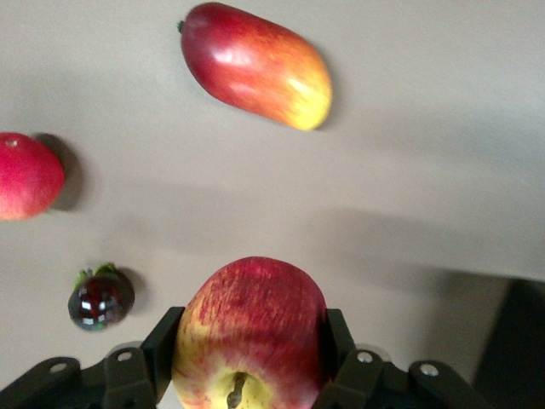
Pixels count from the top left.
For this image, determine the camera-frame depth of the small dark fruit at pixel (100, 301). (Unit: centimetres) 32.0 centimetres from the camera.
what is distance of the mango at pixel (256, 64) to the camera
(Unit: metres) I'd say 0.223 metres.
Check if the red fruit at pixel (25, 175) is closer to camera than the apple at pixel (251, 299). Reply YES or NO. NO.
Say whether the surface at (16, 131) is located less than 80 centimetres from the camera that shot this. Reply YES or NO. YES.
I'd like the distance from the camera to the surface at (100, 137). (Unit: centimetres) Roughly 31.6 centimetres from the viewpoint.
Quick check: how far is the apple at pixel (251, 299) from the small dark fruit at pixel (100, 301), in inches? 10.0 inches or so.
